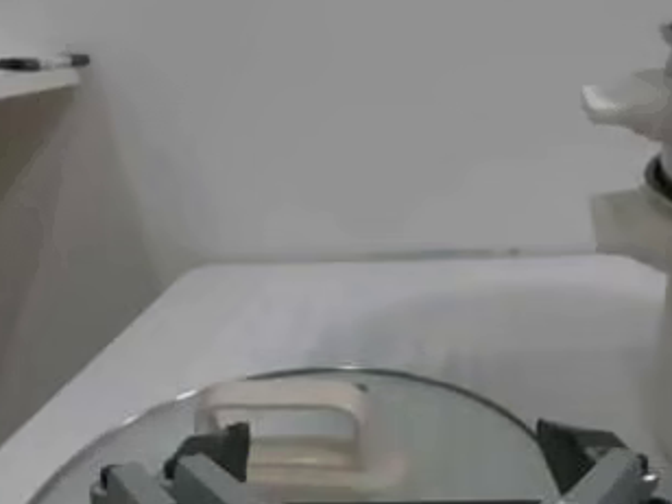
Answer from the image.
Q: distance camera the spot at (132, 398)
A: 0.499 m.
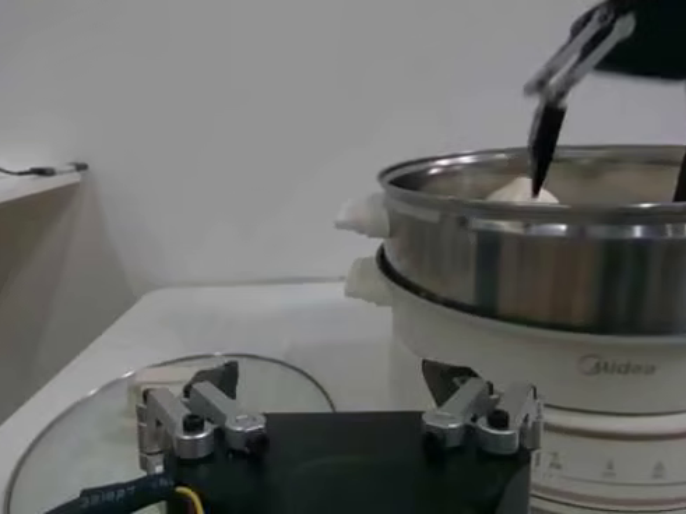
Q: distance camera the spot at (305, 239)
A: 0.752 m.
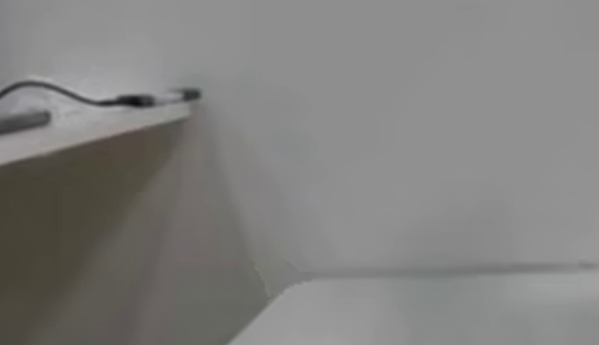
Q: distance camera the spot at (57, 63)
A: 0.866 m.
